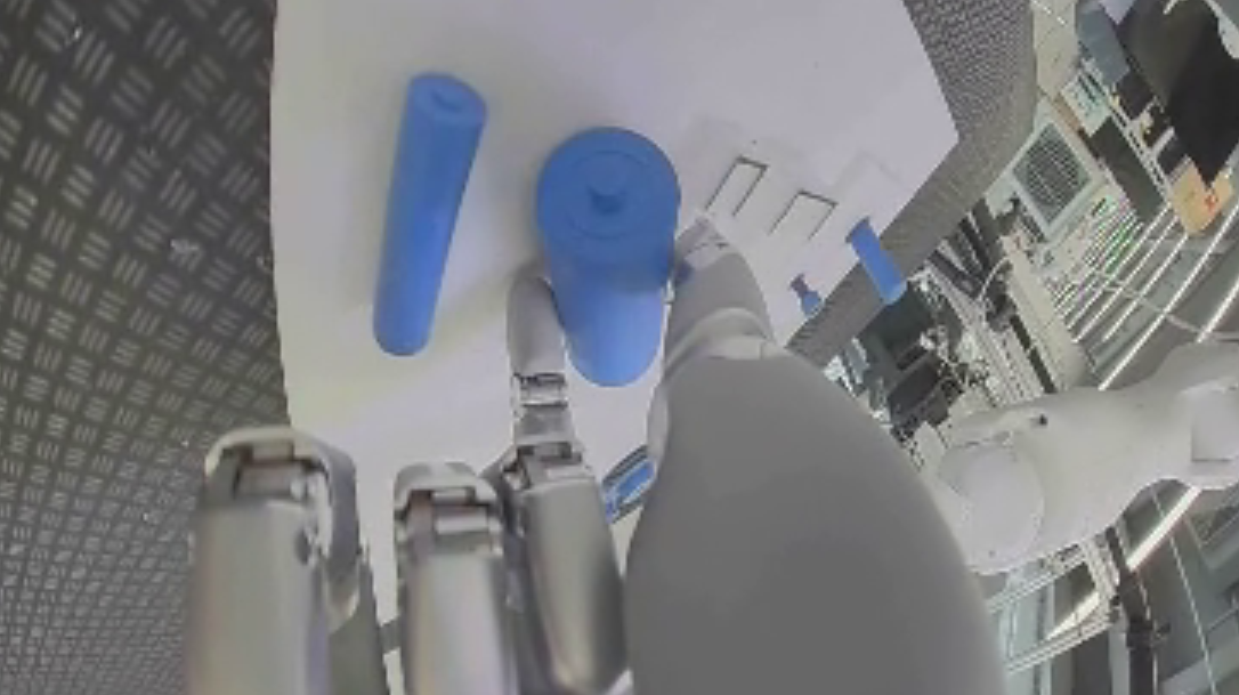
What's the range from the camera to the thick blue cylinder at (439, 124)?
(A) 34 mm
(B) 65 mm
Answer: (B)
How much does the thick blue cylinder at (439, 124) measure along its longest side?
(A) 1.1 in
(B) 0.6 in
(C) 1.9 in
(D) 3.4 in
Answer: (C)
